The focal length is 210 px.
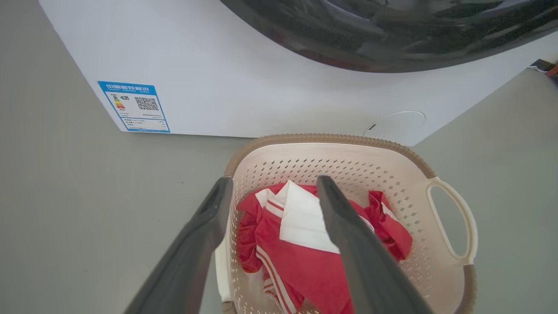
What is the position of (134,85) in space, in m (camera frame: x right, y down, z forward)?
(-0.186, -0.084, 0.277)

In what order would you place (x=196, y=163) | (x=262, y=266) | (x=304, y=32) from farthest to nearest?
1. (x=196, y=163)
2. (x=262, y=266)
3. (x=304, y=32)

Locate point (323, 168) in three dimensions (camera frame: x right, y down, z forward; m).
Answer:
(0.077, 0.031, 0.352)

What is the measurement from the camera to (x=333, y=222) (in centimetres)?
7.9

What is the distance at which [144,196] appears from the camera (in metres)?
0.343

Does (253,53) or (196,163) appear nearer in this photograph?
(253,53)

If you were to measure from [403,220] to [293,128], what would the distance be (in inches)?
9.27

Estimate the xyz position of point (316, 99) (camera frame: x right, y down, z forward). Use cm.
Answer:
(6.1, -7.7, 32.4)

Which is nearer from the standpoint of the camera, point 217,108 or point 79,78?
point 217,108

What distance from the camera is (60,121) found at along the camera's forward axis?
37.2cm

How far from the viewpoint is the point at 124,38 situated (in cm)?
21.9

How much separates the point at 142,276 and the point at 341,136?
1.133 ft

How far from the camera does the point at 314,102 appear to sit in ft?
1.082

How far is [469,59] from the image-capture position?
230mm

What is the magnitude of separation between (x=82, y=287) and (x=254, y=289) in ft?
0.771

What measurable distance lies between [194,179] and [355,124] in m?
0.305

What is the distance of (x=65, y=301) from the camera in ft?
0.870

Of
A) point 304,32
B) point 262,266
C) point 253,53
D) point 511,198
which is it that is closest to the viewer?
point 304,32

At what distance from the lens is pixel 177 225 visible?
33.3cm

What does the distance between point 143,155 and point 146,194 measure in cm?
7.3

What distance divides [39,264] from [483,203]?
849mm

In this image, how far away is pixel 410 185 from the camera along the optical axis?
0.324 m
